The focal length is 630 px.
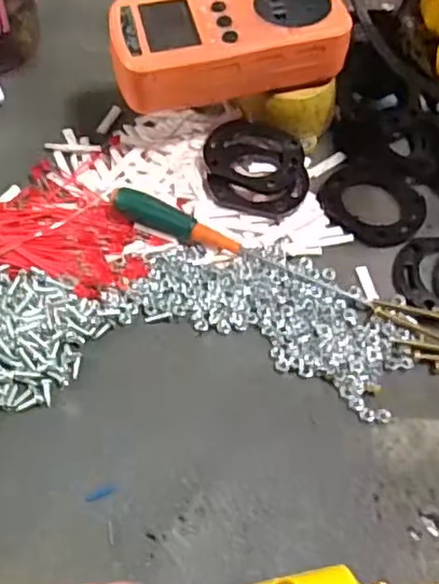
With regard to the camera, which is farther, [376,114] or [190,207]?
[376,114]

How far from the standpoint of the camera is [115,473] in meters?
0.281

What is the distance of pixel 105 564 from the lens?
260 millimetres

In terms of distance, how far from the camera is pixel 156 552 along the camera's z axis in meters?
0.261

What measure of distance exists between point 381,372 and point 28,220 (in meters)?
0.205

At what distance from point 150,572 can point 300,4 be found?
304mm

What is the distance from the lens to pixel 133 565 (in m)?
0.259

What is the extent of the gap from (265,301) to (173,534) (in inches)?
5.01

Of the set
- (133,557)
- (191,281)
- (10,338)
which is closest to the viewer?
(133,557)

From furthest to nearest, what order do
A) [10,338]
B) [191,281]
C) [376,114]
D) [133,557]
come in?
[376,114] > [191,281] > [10,338] > [133,557]

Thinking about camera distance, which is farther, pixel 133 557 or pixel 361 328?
pixel 361 328

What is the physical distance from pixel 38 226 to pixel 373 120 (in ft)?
0.712

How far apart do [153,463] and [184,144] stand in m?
0.198

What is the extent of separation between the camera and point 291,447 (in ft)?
0.955

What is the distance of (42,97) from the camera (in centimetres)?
42.3

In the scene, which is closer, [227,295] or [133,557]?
[133,557]

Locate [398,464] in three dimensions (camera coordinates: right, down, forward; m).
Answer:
(0.078, 0.077, 0.284)

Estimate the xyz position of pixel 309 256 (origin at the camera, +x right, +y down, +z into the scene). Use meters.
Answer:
(0.048, -0.019, 0.352)

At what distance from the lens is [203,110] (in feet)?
1.355

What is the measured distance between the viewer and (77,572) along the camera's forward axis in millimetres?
255

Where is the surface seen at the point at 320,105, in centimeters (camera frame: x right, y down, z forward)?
(5.9, -11.0, 38.3)

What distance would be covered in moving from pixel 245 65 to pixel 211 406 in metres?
0.183

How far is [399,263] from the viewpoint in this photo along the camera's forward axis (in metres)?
0.352
